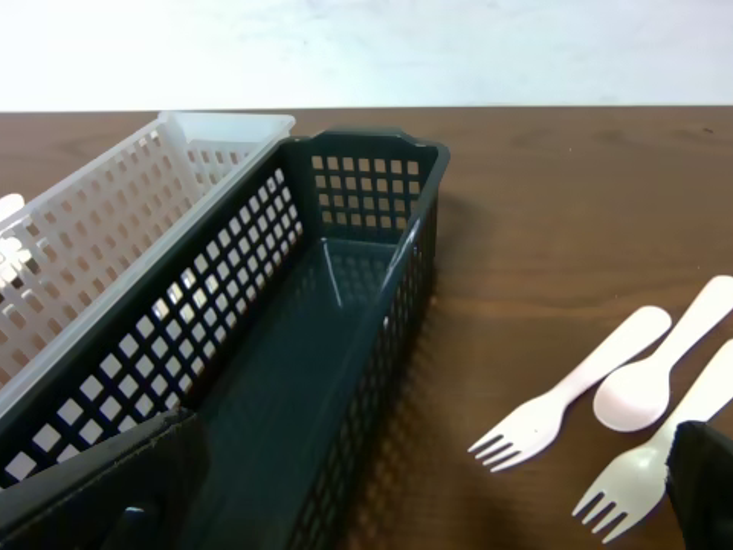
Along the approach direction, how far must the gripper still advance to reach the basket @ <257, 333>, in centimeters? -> 20.3
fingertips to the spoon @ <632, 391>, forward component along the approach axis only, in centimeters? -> 14.9
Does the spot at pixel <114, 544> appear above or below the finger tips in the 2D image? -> below
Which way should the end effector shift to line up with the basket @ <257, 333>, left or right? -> left
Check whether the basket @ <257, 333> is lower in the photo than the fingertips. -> no
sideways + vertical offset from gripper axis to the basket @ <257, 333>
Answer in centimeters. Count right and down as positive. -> (-11.6, 9.8)
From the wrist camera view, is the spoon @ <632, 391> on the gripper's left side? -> no
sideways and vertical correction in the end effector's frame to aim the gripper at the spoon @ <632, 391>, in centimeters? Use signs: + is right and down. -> (10.9, 10.1)
